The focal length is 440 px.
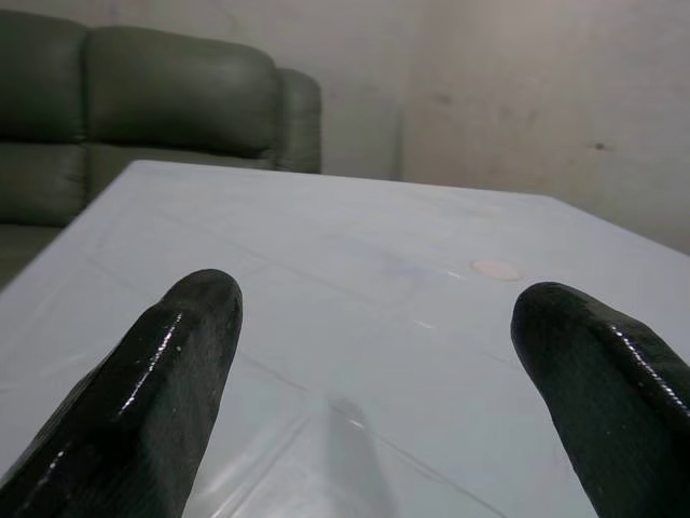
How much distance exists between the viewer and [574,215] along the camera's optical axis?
795 mm

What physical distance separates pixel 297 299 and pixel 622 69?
89.7 centimetres

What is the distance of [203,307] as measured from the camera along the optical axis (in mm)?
78

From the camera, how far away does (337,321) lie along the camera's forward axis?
28.8cm

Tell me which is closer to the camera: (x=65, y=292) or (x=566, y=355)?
(x=566, y=355)

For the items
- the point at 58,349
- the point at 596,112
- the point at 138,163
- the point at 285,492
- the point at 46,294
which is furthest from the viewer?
the point at 596,112

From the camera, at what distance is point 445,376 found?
0.248m

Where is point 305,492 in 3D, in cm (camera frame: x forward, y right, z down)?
(16.2, -1.8, 8.7)

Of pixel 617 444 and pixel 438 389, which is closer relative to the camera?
pixel 617 444

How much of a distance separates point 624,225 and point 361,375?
0.826 metres

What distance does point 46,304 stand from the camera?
0.254 meters

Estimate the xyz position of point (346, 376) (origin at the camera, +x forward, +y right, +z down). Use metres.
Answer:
(0.234, -0.003, 0.063)

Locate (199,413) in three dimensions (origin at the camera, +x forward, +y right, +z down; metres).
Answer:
(0.076, -0.027, 0.027)

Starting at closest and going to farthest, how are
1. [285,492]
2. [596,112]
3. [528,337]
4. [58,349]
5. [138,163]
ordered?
1. [528,337]
2. [285,492]
3. [58,349]
4. [138,163]
5. [596,112]

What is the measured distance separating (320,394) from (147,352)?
0.162m

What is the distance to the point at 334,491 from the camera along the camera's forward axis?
0.165 m

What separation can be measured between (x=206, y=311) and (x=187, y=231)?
351 millimetres

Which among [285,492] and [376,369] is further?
[376,369]

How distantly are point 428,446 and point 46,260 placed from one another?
28.9cm

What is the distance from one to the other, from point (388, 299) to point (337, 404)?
13.1 centimetres

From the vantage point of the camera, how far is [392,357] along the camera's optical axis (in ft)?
0.842

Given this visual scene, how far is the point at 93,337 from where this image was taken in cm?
23.1

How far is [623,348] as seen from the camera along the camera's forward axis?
69 millimetres
